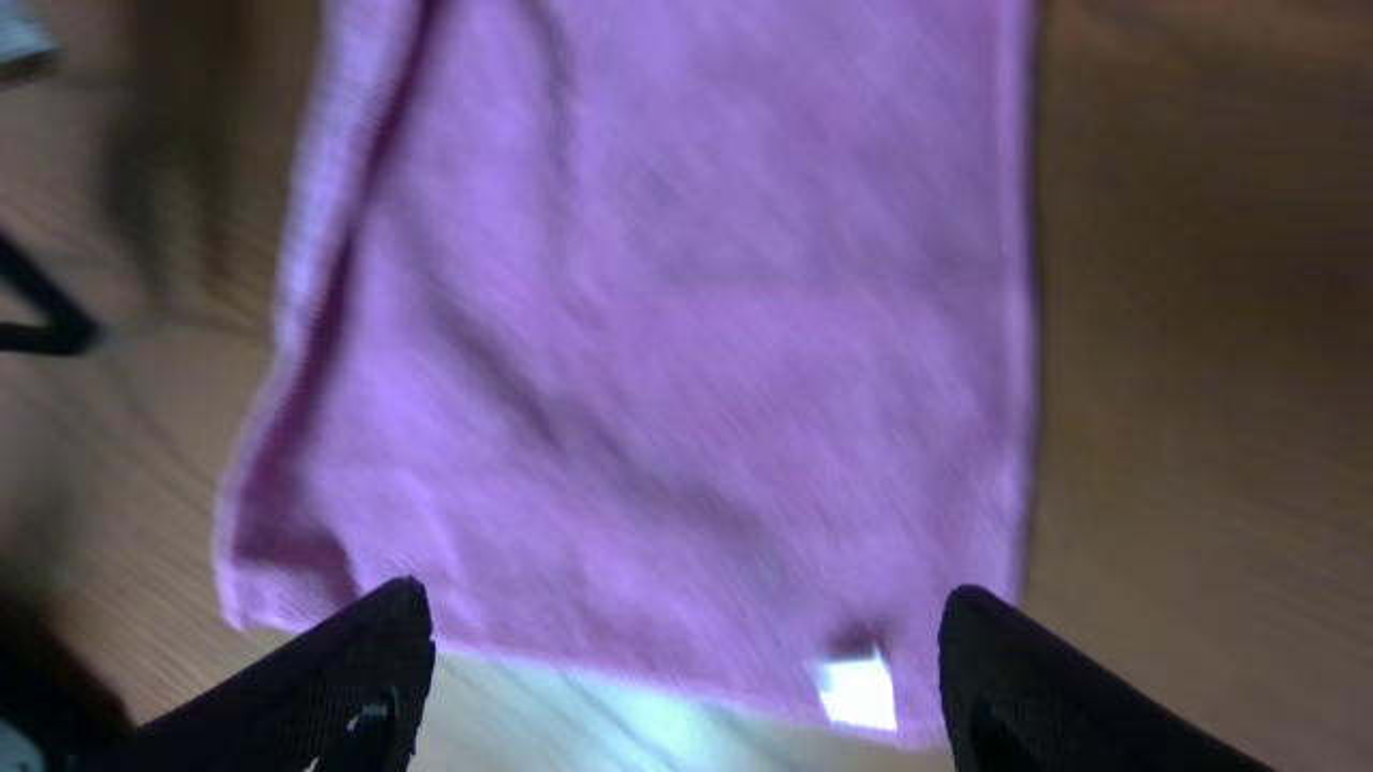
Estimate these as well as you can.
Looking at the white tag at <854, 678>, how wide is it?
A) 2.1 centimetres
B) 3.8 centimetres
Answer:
A)
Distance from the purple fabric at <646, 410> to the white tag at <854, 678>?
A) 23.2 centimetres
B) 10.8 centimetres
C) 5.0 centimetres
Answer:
B)
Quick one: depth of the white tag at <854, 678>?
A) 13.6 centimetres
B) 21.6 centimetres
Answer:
B)
